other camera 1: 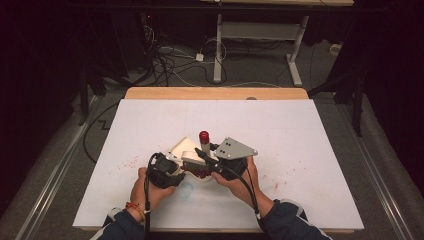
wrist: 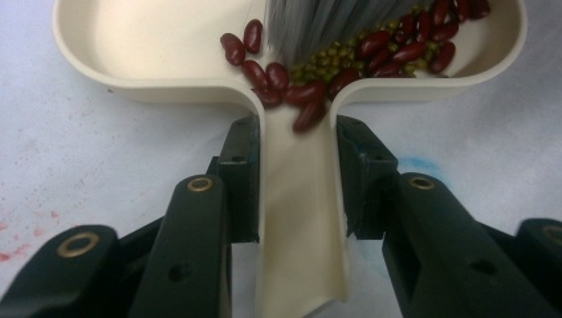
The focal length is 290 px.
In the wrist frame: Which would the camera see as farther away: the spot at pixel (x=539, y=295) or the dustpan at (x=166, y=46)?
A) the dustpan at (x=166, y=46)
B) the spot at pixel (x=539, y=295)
A) the dustpan at (x=166, y=46)
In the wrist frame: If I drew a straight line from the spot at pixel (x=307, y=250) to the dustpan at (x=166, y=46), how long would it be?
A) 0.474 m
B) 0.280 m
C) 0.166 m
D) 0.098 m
D) 0.098 m
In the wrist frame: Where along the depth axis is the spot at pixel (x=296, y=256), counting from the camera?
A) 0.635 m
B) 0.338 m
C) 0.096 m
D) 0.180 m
C) 0.096 m
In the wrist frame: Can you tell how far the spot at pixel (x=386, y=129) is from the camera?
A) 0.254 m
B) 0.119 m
B) 0.119 m
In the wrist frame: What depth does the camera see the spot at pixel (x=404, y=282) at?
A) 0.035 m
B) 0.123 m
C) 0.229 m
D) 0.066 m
D) 0.066 m
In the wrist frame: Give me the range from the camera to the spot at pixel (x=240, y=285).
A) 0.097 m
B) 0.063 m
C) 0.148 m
A) 0.097 m
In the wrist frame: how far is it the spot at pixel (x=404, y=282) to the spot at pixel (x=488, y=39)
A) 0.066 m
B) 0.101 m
B) 0.101 m
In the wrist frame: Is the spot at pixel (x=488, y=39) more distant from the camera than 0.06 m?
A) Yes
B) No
A) Yes
